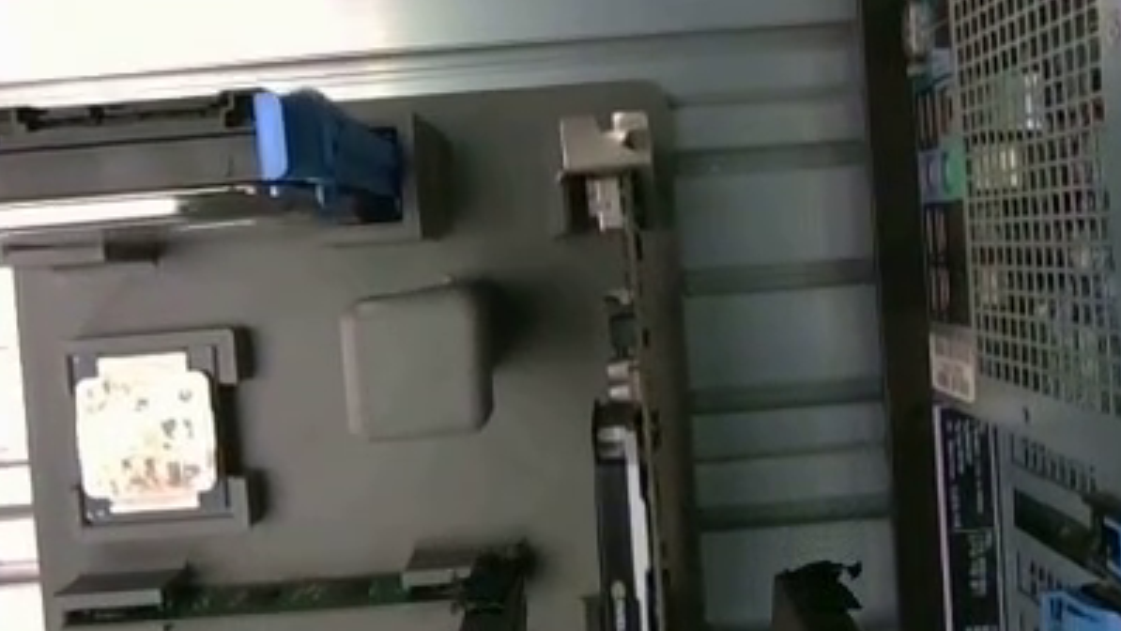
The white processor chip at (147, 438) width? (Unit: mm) ~44 millimetres
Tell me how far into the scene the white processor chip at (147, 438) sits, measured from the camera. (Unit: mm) ~347 millimetres
